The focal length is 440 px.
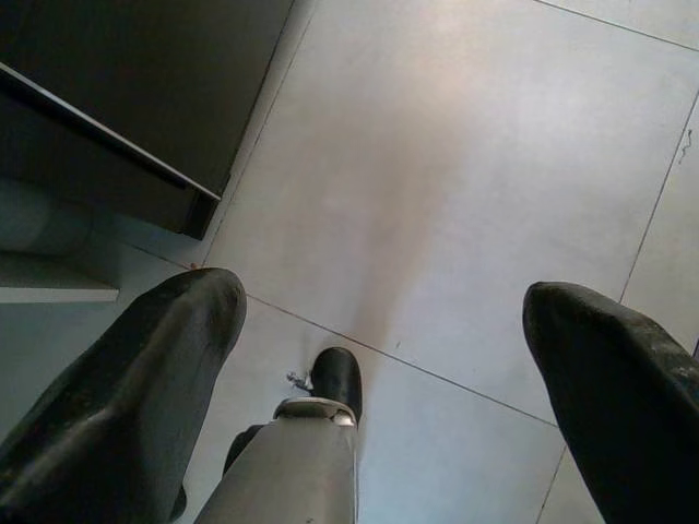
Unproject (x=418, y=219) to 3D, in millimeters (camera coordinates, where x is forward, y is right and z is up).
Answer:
(640, 100, 53)

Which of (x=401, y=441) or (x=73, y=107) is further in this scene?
(x=401, y=441)

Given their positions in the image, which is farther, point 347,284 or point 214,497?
point 347,284

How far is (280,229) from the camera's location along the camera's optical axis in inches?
25.78

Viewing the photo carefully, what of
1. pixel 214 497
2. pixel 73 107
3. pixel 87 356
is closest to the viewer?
pixel 87 356

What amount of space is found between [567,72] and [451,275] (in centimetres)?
35.3

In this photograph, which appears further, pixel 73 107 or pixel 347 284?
pixel 347 284

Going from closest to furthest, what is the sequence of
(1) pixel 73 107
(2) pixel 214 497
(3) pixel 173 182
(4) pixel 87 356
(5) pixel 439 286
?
(4) pixel 87 356, (2) pixel 214 497, (1) pixel 73 107, (3) pixel 173 182, (5) pixel 439 286

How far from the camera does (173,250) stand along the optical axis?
0.667 meters

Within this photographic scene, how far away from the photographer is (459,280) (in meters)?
0.628

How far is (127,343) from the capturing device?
6.5cm

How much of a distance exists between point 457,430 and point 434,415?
37 mm

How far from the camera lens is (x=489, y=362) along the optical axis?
615mm

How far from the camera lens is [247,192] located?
2.185ft

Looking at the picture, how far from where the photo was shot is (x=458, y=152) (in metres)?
0.645

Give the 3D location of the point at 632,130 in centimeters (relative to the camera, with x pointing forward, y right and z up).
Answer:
(63.7, 41.0, 18.3)

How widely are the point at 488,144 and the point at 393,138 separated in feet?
0.454

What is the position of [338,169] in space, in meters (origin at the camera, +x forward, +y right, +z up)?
(0.657, -0.017, 0.129)

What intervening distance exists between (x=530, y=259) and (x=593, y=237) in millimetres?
93

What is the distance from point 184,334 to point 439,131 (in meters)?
0.632

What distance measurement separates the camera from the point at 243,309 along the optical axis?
0.350ft

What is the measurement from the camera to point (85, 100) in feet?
1.094

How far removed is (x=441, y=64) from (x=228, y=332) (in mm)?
673
